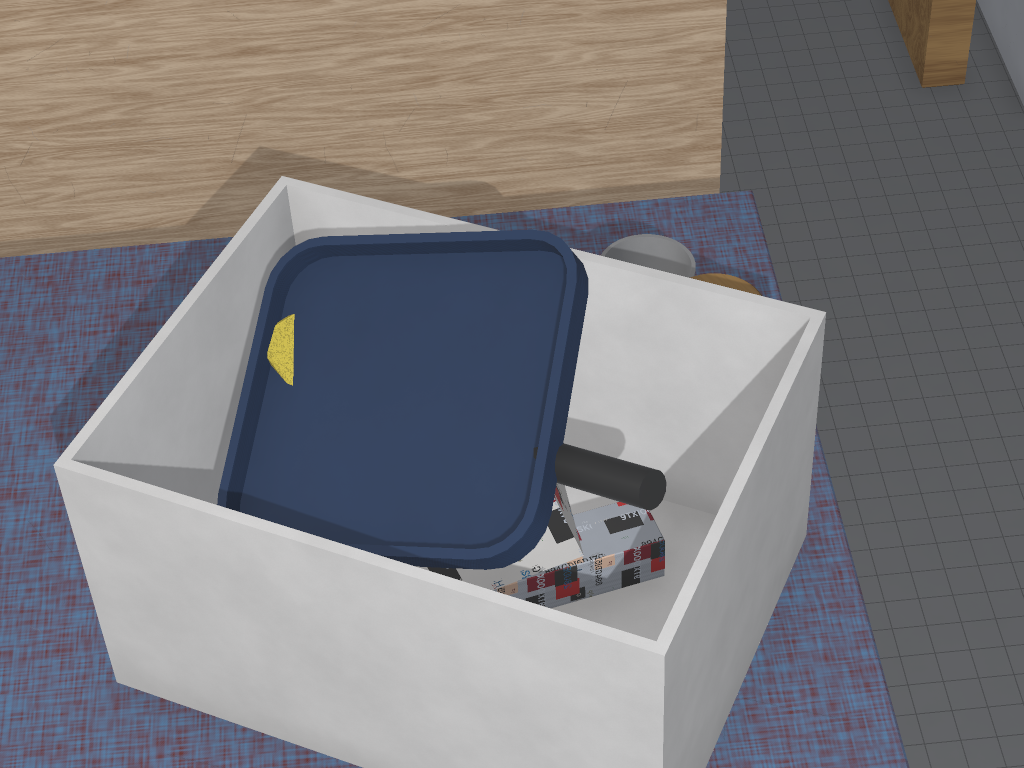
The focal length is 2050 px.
How far off is the spot at pixel column 226, row 255 from whoever took this picture? Tell me briefly.
Estimated at 140cm.
How much larger is the depth of the spot at pixel column 654, row 601 than that of the spot at pixel column 691, row 587? Tell me briefly.
The gap is 27cm.
Distance between the spot at pixel column 691, row 587 and the tray at column 413, row 394 please
Tell me briefly.
Somewhere around 25cm.
Can you tell if the tray at column 413, row 394 is more than 290cm away from the camera?
Nope
Estimate the camera's range to the spot at pixel column 779, row 697. Tell me briefly.
It's about 138cm away.
How far from the camera would you say the spot at pixel column 449, row 377 is? Tell me briefly.
It's 132cm away.
Distance, the spot at pixel column 779, row 697 to the spot at pixel column 449, row 377? Tell me briefly.
It comes to 32cm.
How far away does the spot at pixel column 819, row 369 sit from the point where this was shot? Tell me briefly.
Its depth is about 136cm.
